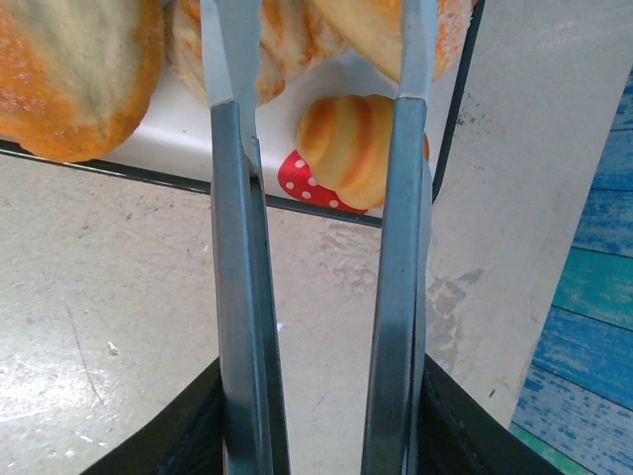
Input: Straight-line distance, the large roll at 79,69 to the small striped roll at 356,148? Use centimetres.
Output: 13.4 cm
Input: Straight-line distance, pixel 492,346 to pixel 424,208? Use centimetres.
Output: 37.1 cm
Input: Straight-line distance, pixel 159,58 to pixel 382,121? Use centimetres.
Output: 11.7 cm
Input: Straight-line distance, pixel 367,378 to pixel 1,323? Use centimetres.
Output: 24.5 cm
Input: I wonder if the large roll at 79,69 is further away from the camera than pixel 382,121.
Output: no
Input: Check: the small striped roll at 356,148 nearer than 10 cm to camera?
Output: no
